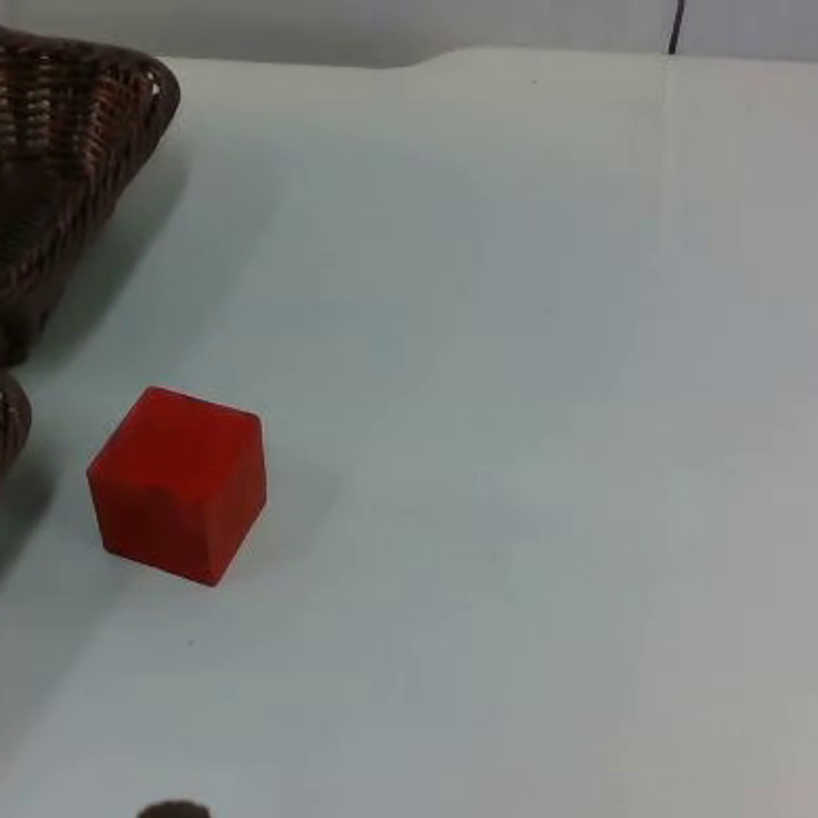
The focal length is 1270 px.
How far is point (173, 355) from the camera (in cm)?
57.3
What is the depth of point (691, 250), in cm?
60.3
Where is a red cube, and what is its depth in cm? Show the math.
Pixel: (181, 483)
Edges: (150, 564), (206, 402)
Size in pixels = √((206 - 150)² + (564 - 402)²) = 171 px
Actual size ≈ 6.6 cm
Depth = focal length × actual size / size in pixels = 1270 × 6.6 / 171 = 49.0 cm
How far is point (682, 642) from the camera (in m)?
0.463
